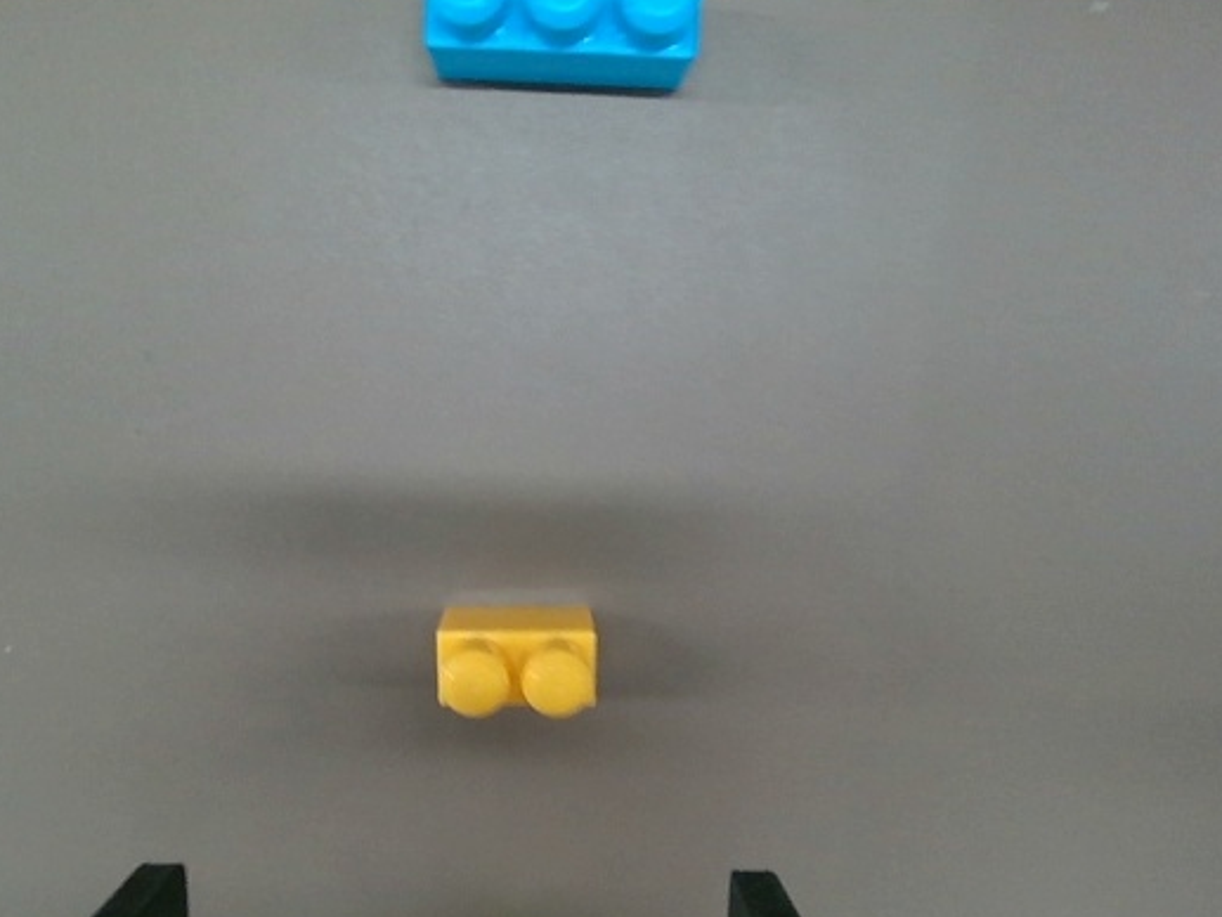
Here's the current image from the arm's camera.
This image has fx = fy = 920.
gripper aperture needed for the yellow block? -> I'd put it at 6.0 centimeters.
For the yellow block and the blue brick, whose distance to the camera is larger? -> My answer is the yellow block.
